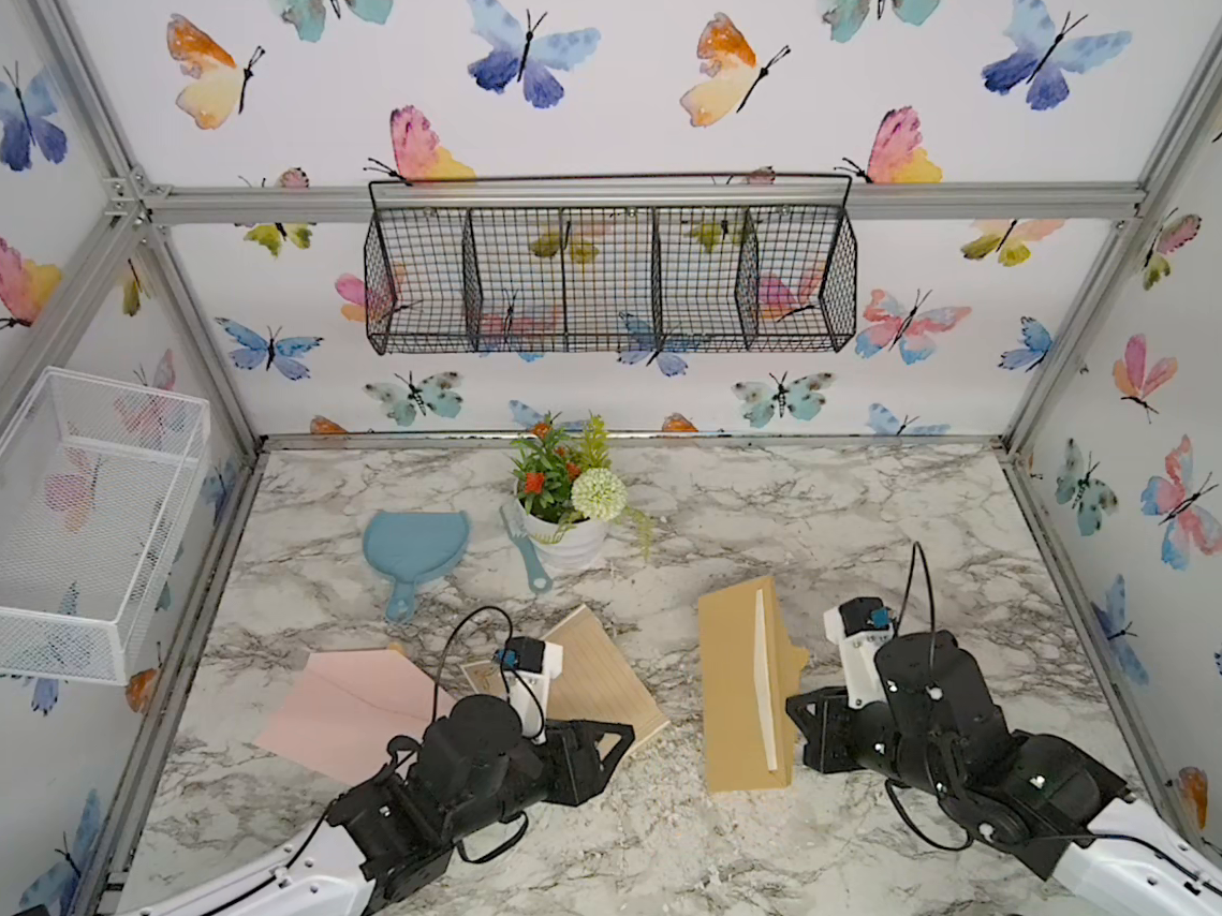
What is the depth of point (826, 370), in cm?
119.8
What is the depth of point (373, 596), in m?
1.062
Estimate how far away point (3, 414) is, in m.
0.707
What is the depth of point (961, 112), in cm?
90.2
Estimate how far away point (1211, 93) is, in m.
0.847
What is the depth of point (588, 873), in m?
0.841
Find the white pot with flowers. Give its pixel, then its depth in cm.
(567, 491), 96.9 cm
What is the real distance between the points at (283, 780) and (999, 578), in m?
0.931
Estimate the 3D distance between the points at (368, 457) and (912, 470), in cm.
81.8
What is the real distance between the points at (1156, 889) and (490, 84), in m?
0.915
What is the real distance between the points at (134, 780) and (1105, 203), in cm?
133.7
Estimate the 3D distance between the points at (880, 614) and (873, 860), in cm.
32.6
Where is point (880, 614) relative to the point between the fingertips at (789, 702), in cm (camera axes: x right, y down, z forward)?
5.6, -9.6, -9.2
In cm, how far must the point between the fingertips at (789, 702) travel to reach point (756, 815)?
17.5
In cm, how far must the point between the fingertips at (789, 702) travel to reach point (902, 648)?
19.5
